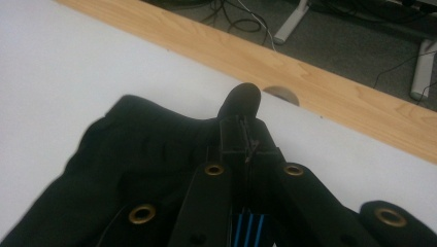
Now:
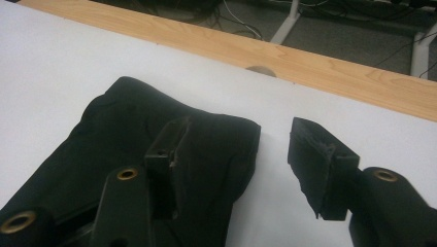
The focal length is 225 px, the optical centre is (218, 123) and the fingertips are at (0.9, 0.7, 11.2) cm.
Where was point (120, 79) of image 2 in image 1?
[123, 98]
